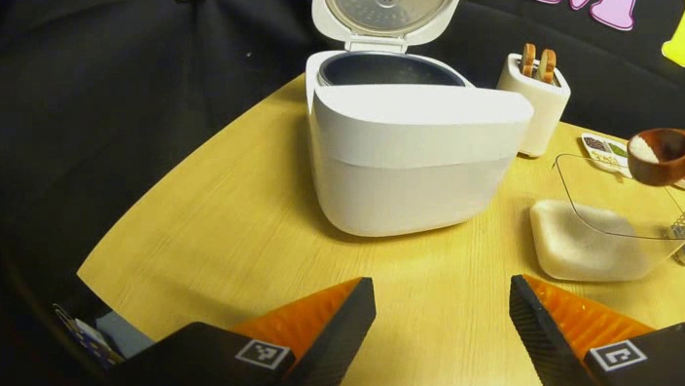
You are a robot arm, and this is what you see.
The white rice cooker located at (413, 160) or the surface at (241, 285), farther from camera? The surface at (241, 285)
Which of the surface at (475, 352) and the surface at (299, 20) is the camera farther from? The surface at (299, 20)
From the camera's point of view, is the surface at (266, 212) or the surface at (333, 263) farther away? The surface at (266, 212)
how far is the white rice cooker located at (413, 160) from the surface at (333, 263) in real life 165 mm
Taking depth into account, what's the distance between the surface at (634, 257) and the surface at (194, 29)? 1150 mm
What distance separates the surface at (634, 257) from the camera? 258 mm
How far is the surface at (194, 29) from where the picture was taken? 741 mm
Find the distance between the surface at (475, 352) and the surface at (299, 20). 903 mm
